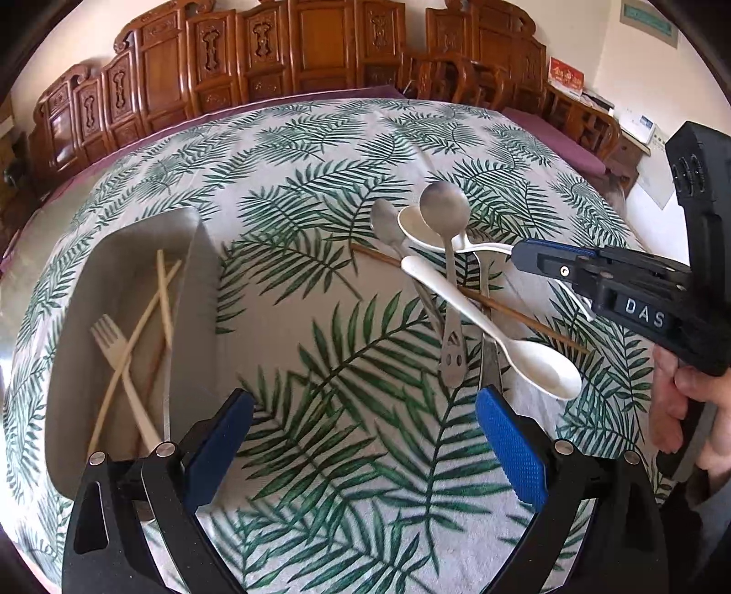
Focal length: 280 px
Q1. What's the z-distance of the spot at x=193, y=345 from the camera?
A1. 138 millimetres

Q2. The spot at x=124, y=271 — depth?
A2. 186 millimetres

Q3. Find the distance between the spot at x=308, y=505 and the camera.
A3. 124 millimetres

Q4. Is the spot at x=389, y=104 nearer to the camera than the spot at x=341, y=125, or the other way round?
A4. The spot at x=341, y=125

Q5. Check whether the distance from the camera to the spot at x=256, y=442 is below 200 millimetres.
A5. Yes

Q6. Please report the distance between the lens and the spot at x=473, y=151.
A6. 353 millimetres

